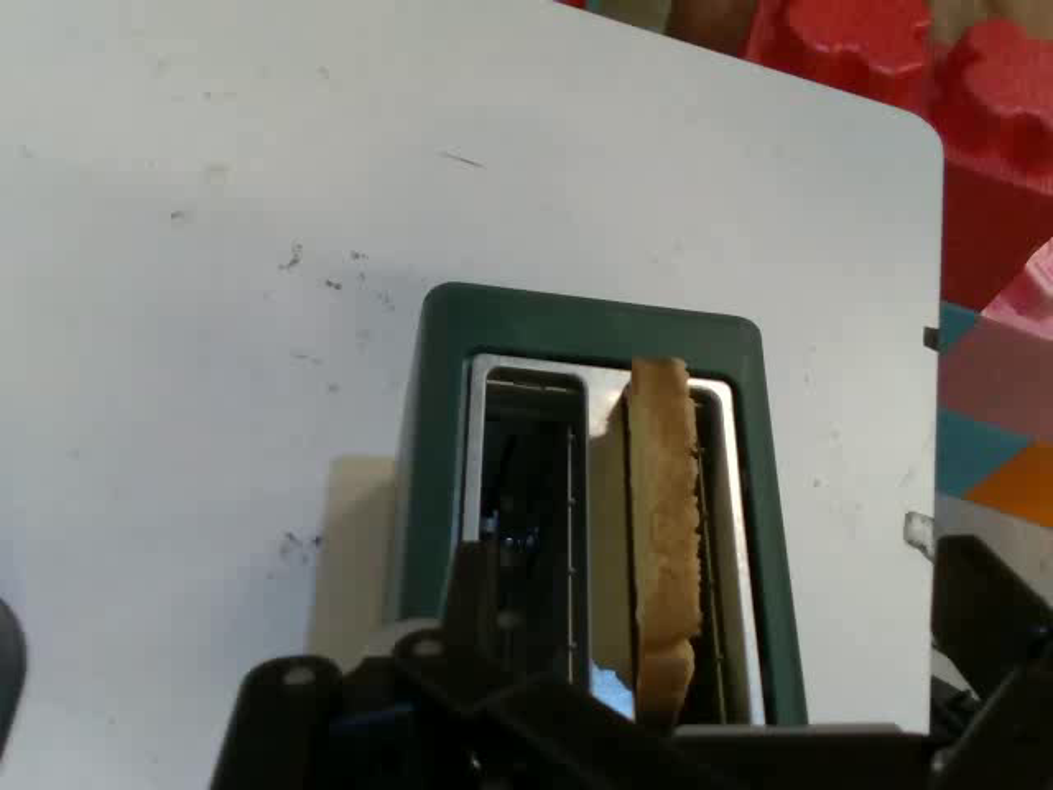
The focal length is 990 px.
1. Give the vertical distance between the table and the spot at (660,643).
17.7 centimeters
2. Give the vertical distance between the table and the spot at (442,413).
15.0 centimeters
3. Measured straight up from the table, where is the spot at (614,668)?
15.7 centimeters
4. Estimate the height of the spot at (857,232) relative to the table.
0.0 centimeters
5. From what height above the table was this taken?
43.6 centimeters
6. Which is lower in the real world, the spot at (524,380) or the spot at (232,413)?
the spot at (232,413)
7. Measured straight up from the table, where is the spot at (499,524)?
6.2 centimeters
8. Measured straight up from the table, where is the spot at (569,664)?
14.0 centimeters
